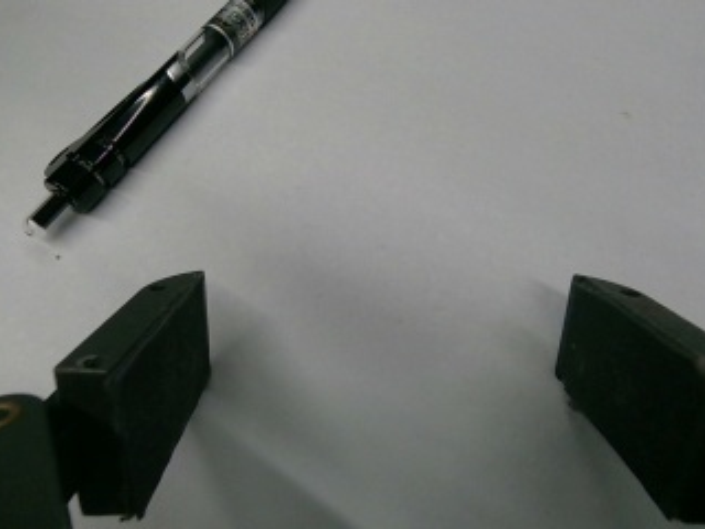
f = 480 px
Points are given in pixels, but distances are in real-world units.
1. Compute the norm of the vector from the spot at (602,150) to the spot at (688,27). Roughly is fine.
Estimated: 3 inches.
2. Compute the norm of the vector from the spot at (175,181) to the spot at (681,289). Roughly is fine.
Estimated: 5 inches.
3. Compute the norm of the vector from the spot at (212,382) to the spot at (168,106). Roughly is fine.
Estimated: 3 inches.
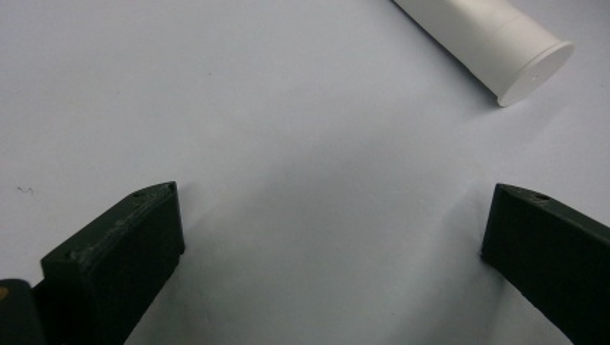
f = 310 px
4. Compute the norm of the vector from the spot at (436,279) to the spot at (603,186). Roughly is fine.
Estimated: 3 inches.
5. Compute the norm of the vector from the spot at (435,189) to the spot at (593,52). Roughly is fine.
Estimated: 4 inches.
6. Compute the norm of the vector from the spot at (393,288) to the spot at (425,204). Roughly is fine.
Estimated: 1 inch.
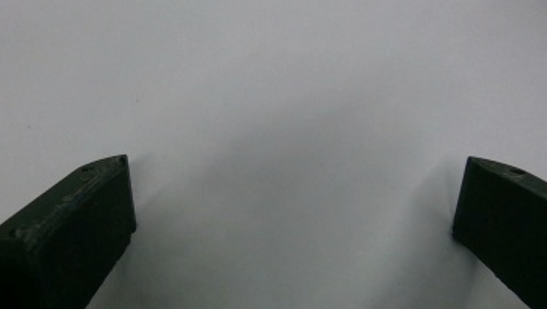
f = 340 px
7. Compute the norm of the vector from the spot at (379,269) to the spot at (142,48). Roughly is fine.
Estimated: 4 inches.
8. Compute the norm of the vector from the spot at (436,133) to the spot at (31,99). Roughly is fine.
Estimated: 6 inches.
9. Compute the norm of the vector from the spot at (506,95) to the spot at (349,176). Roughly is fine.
Estimated: 3 inches.
